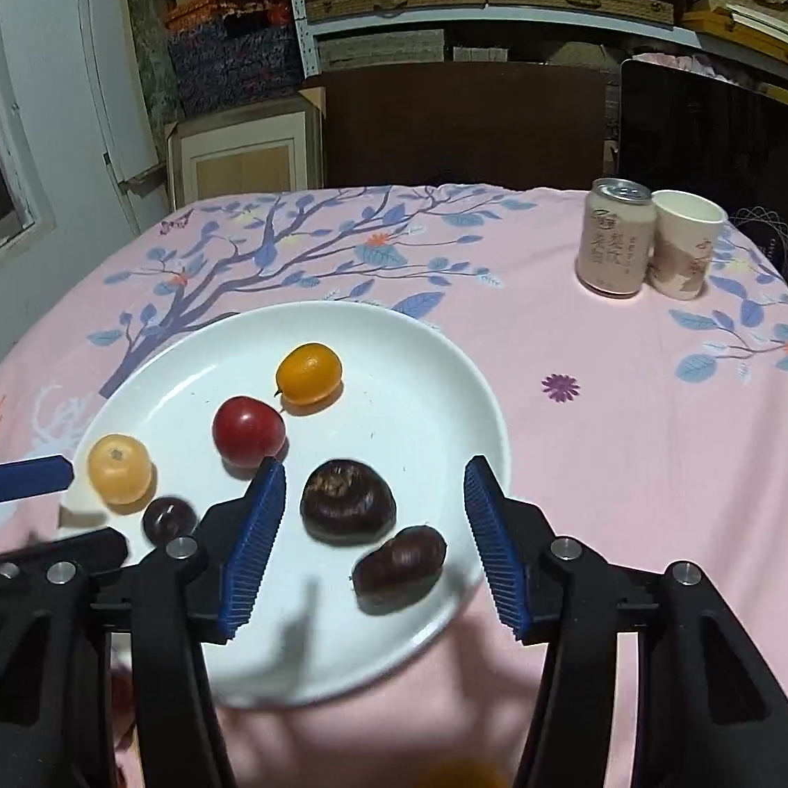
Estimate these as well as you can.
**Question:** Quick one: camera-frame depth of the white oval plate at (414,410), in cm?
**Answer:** roughly 24.9 cm

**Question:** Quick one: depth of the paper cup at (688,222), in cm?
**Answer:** roughly 26.4 cm

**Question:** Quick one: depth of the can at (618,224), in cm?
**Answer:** roughly 28.6 cm

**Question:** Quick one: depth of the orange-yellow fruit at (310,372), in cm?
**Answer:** roughly 24.9 cm

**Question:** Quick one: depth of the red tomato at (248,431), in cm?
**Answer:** roughly 21.5 cm

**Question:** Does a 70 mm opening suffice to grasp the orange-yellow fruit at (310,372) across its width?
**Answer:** yes

